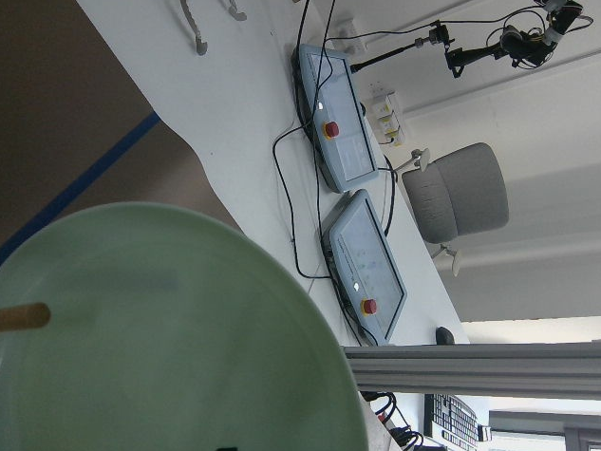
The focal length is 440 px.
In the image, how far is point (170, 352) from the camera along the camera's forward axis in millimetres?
196

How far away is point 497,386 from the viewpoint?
1.585ft

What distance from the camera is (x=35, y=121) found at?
1.065 feet

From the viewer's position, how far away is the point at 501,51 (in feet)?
3.273

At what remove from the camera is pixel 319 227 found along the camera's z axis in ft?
2.789

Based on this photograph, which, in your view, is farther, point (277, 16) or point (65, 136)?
point (277, 16)

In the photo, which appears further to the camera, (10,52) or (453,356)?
(453,356)

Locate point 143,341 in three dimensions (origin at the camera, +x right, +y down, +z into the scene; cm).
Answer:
(-7.0, 5.2, 19.6)

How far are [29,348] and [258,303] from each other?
10.2 centimetres

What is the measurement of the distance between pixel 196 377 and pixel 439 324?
1257 millimetres

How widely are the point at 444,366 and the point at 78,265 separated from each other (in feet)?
1.435

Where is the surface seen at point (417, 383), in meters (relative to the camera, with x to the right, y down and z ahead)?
(0.141, 0.191, 0.532)

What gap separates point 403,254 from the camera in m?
1.185

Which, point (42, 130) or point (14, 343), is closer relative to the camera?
point (14, 343)

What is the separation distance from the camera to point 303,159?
846 mm

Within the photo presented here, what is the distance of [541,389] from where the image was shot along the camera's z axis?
462 mm

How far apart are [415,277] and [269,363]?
1106mm

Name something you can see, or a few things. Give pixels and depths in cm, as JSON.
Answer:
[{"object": "plate", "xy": [159, 341], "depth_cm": 19.6}]
